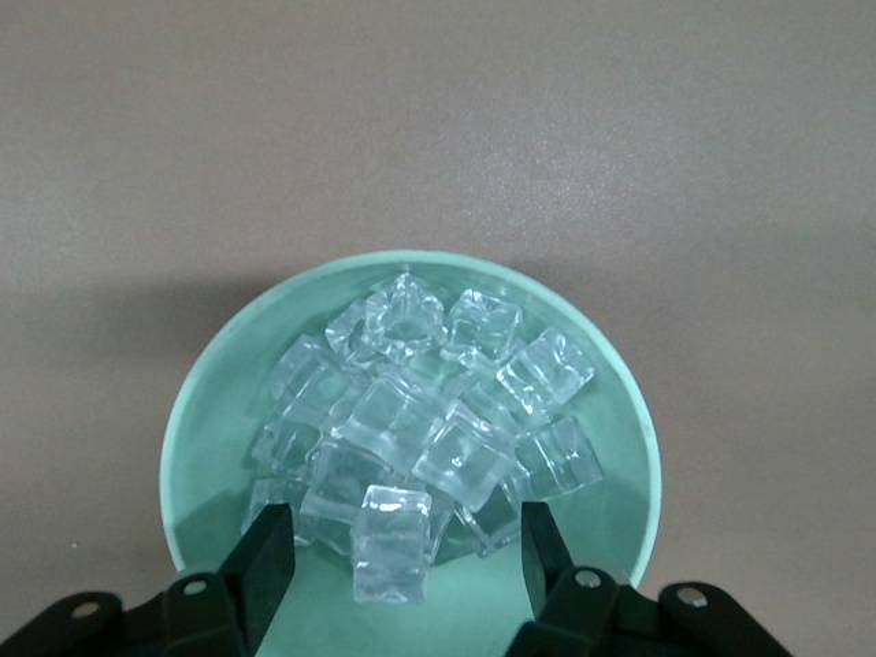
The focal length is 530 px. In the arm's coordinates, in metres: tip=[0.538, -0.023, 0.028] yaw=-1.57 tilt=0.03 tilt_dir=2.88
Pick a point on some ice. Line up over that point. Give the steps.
Ice: at (390, 527)
Where the gripper would land: (406, 523)
Offset right in the image: about -0.005 m
Offset up in the image: about -0.001 m
Image right, in the arm's axes = (cos(yaw), sin(yaw)) = (cos(-1.57), sin(-1.57)) = (0.001, -1.000)
Image up, in the arm's axes = (-sin(yaw), cos(yaw)) = (1.000, 0.001)
Move = offset right * image right + offset up * image up = -0.005 * (0.001, -1.000) + (-0.001) * (1.000, 0.001) = (-0.001, 0.005) m
Target = tip + move = (0.538, -0.023) + (-0.001, 0.005) = (0.537, -0.018) m
Distance to move = sqrt((-0.001)^2 + 0.005^2) = 0.005 m
Lined up before the move (within 0.02 m)? 0.005 < 0.02, so yes
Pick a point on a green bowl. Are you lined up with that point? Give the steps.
Green bowl: at (475, 605)
Where the gripper would land: (406, 523)
Offset right in the image: about 0.021 m
Offset up in the image: about -0.028 m
Image right, in the arm's axes = (cos(yaw), sin(yaw)) = (cos(-1.57), sin(-1.57)) = (0.001, -1.000)
Image up, in the arm's axes = (-sin(yaw), cos(yaw)) = (1.000, 0.001)
Move = offset right * image right + offset up * image up = 0.021 * (0.001, -1.000) + (-0.028) * (1.000, 0.001) = (-0.028, -0.021) m
Target = tip + move = (0.538, -0.023) + (-0.028, -0.021) = (0.510, -0.044) m
Distance to move = sqrt((-0.028)^2 + (-0.021)^2) = 0.035 m
Lined up (within 0.02 m)? 0.035 >= 0.02, so no
